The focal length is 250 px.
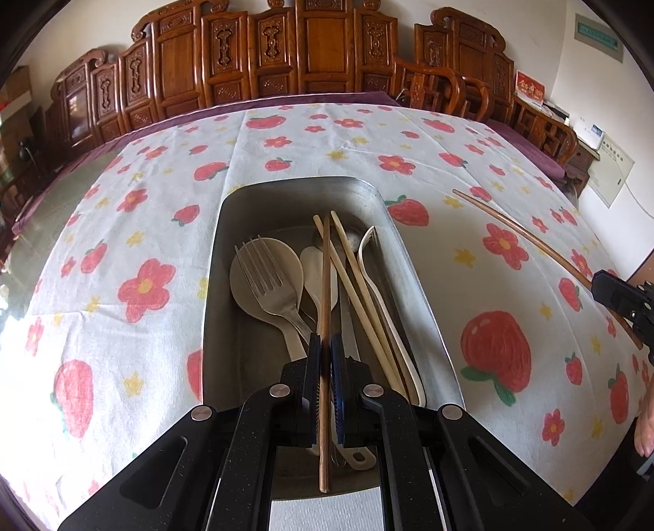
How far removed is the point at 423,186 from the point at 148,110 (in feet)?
4.378

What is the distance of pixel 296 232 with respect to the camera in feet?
0.748

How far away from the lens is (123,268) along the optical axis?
20.3 centimetres

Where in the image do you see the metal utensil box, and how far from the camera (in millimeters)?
[397,266], 167 millimeters

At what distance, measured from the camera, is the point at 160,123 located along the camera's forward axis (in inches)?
33.07

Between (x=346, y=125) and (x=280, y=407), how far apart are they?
1.513ft

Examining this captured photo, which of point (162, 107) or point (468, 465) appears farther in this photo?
point (162, 107)

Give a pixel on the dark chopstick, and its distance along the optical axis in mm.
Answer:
(325, 286), 150 mm

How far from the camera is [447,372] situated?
0.358 feet

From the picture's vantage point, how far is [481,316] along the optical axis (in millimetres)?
183

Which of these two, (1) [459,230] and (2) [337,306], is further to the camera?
(1) [459,230]

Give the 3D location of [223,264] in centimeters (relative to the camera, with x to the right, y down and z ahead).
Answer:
(-7.0, -0.2, 16.2)

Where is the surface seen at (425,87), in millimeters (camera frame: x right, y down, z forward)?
(368, -677, 729)

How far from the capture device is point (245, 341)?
165 mm

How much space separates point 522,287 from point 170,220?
38.9cm

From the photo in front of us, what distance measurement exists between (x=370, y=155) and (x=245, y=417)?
35.3cm

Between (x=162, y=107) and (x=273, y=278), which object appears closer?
(x=273, y=278)

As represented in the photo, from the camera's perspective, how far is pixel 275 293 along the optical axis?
169mm

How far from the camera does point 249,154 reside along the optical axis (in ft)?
1.103

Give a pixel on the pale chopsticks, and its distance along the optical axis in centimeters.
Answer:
(365,290), 17.6 centimeters
